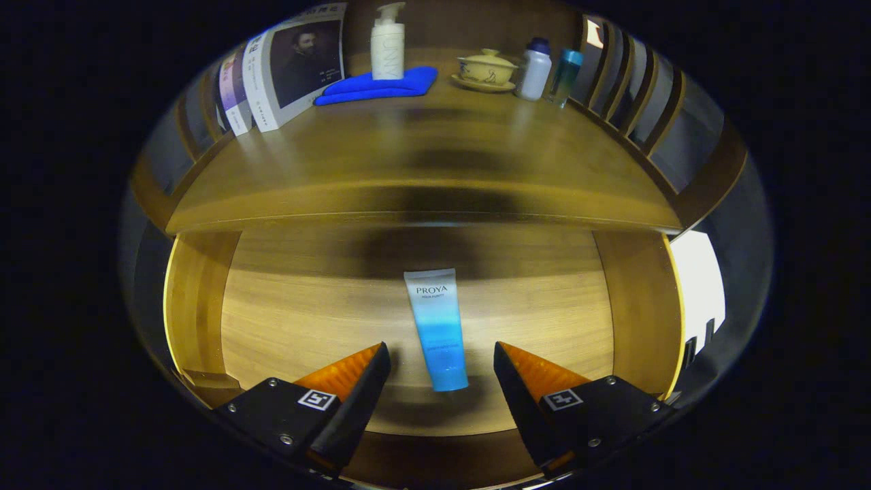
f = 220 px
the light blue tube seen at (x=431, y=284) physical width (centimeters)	3.5
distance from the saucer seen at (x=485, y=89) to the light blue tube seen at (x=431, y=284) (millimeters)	276
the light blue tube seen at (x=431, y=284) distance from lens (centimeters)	20.2
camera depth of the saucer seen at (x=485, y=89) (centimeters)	20.0
